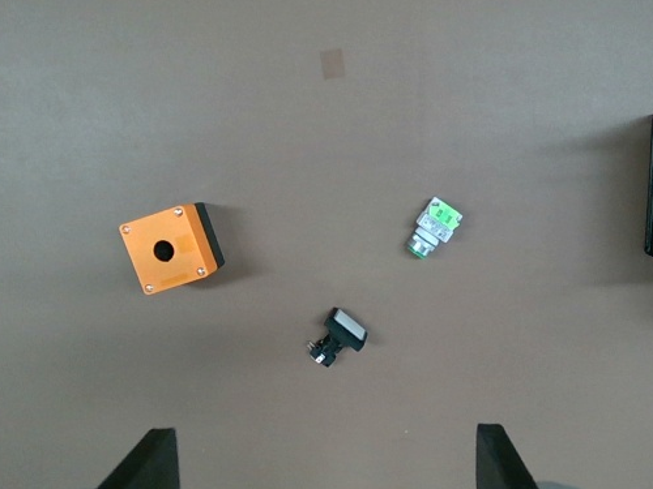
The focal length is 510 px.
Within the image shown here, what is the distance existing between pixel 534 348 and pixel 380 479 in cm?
24.8

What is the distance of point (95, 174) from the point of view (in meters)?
0.585

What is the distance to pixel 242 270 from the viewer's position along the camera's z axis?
0.589 meters

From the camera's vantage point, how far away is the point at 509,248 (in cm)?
56.1

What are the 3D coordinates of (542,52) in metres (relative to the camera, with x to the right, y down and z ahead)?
(0.232, -0.206, 0.526)

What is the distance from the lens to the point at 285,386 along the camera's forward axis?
23.98 inches

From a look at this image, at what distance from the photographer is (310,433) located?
61.7 cm

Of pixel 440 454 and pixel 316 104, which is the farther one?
pixel 440 454

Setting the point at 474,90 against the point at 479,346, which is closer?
the point at 474,90

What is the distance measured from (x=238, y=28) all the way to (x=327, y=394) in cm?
42.6

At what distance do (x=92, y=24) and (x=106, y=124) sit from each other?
0.106 m

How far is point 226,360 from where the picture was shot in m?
0.609

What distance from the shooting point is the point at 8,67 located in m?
0.574

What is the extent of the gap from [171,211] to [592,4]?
1.602 ft

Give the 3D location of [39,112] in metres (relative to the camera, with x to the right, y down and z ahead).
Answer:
(-0.316, -0.146, 0.579)

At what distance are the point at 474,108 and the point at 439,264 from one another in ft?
0.577

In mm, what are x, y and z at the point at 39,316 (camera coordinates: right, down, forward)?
(-337, 85, 618)

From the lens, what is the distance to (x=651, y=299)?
0.557 m

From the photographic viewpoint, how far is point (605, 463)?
0.594 m

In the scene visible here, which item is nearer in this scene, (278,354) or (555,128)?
(555,128)

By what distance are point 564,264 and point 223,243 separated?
1.279 feet
